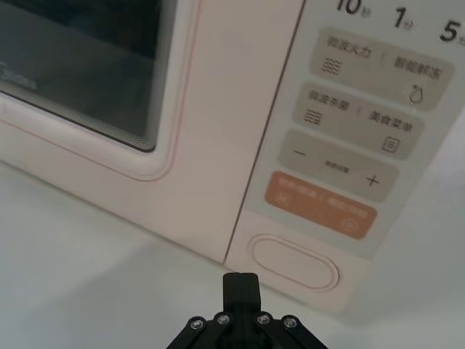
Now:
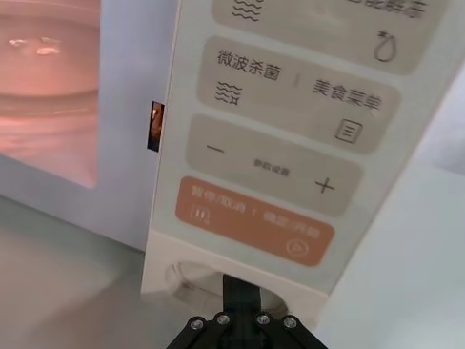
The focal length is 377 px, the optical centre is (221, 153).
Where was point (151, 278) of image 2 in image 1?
[237, 246]
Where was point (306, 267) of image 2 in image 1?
[355, 239]
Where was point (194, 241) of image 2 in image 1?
[275, 219]
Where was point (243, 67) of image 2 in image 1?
[325, 101]
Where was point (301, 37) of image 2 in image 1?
[364, 85]
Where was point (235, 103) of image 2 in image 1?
[317, 123]
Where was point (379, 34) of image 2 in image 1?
[413, 87]
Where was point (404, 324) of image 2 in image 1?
[426, 308]
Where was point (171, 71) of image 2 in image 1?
[277, 101]
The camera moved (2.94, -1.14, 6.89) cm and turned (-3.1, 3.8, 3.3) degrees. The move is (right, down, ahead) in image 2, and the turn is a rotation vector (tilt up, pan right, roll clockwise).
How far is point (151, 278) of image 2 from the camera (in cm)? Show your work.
In image 1: (237, 246)
Lens distortion: small
With the camera's turn undone = (237, 246) rotated by (3.1, -3.8, -3.3) degrees = (217, 224)
Disparity in x = 217 - 151 = 66 px
Pixels from centre = 217 - 221 = -4 px
Depth = (focal length × move right - pixels from centre × move ahead) / disparity = (377 × 2.94 - (-4) × 6.89) / 66 = (1108.38 - (-27.56)) / 66 = 1135.94 / 66 = 17.2 cm
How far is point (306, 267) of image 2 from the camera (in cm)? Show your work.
In image 1: (355, 239)
Lens distortion: small
With the camera's turn undone = (355, 239) rotated by (3.1, -3.8, -3.3) degrees = (330, 209)
Disparity in y = 209 - 267 = -58 px
Pixels from centre = 209 - 153 = 56 px
Depth = (focal length × move down - pixels from centre × move ahead) / disparity = (377 × (-1.14) - 56 × 6.89) / (-58) = (-429.78 - 385.84) / (-58) = -815.62 / (-58) = 14.1 cm
